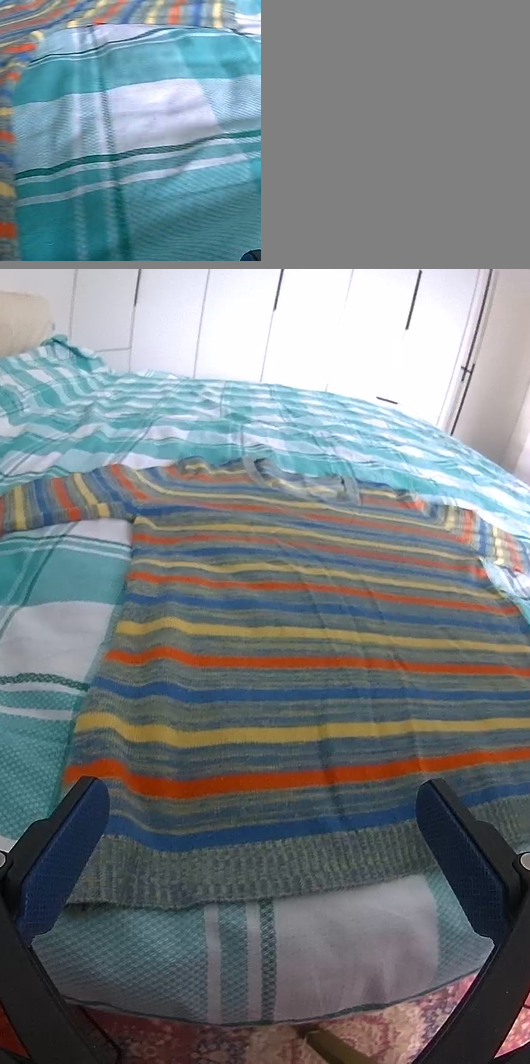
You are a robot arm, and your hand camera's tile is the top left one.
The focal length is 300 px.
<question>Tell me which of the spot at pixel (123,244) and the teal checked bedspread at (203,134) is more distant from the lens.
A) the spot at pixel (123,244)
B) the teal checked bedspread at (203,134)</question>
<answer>B</answer>
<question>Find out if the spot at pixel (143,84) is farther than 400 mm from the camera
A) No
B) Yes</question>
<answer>A</answer>
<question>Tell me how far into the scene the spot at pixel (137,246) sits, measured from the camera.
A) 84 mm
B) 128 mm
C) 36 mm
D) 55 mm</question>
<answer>B</answer>
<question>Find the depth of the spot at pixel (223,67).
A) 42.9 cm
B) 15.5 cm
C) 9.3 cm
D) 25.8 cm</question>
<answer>D</answer>
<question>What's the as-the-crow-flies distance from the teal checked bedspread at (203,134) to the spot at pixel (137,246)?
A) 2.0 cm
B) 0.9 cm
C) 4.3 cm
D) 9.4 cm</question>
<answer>D</answer>
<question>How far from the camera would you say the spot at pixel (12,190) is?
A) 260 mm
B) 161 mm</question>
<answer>B</answer>
